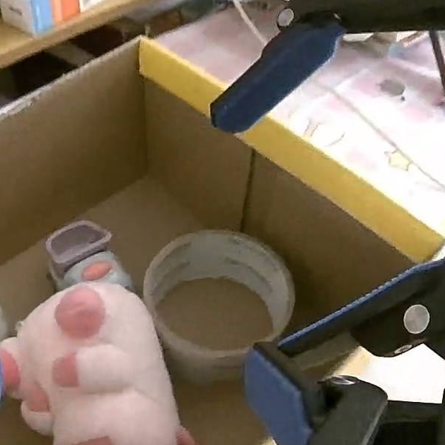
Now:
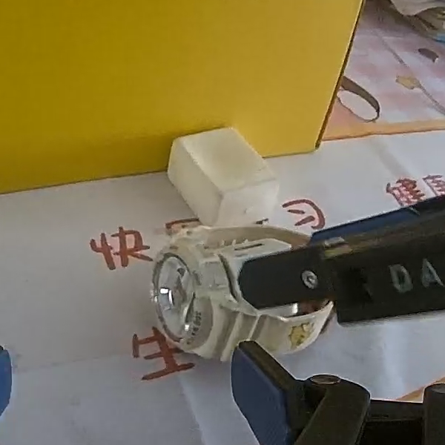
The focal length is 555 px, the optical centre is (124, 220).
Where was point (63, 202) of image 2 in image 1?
out of view
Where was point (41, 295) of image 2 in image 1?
out of view
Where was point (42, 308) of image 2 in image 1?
out of view
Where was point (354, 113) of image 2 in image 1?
hidden
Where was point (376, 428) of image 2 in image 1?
on the gripper
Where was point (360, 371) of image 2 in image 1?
out of view
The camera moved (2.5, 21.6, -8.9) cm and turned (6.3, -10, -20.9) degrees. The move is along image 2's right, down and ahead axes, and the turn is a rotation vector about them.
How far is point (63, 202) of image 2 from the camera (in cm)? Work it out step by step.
In image 1: out of view, so can't triangulate
Depth ≈ 29.8 cm
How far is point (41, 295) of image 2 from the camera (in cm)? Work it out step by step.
In image 1: out of view, so can't triangulate
Depth ≈ 25.2 cm
